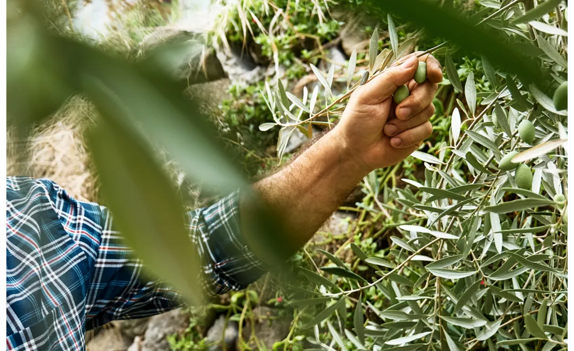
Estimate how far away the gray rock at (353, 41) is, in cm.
152.9
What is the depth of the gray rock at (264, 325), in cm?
164.3
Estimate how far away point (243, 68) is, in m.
1.750
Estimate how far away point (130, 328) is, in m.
1.853
